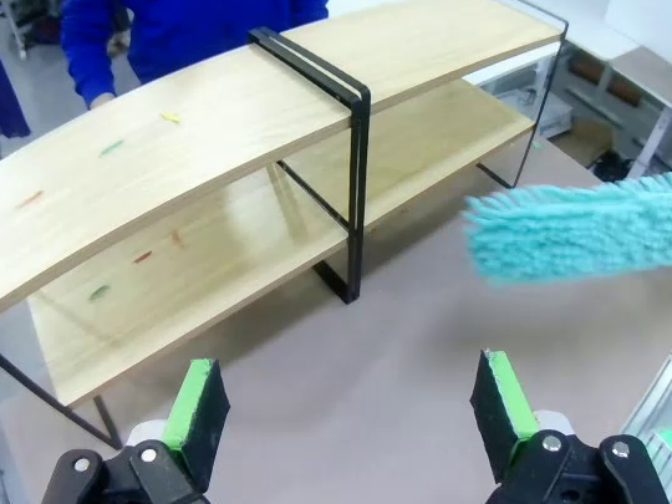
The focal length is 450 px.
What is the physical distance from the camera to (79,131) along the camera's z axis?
41.2 cm

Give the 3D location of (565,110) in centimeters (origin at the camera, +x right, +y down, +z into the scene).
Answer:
(116.9, -72.1, 201.9)

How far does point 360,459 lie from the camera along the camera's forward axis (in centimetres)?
54.3

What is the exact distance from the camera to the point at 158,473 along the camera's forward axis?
8.6 centimetres

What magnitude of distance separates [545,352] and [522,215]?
299 mm

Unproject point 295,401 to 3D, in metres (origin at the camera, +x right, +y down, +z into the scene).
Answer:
(-0.055, 0.203, 0.592)

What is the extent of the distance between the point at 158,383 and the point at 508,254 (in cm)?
50.0

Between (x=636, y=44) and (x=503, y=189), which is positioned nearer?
(x=503, y=189)

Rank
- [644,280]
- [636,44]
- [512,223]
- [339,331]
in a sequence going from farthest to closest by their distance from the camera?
[636,44] → [644,280] → [339,331] → [512,223]

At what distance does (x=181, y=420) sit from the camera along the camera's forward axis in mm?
107

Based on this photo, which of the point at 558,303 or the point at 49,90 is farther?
the point at 49,90

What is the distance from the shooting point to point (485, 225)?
45.0cm

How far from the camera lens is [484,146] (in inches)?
26.16

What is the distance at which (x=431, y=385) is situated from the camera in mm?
604

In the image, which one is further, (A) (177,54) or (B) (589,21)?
(B) (589,21)

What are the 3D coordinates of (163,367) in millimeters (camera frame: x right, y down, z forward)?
(-253, 170, 617)

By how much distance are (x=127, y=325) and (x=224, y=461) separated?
0.719ft

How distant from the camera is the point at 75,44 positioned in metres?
0.623

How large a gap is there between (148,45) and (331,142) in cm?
36.8

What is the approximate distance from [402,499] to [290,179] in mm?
456

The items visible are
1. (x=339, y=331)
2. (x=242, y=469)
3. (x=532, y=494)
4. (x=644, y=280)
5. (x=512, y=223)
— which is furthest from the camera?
(x=644, y=280)

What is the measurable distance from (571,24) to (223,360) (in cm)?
189.5

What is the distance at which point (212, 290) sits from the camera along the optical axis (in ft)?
1.680
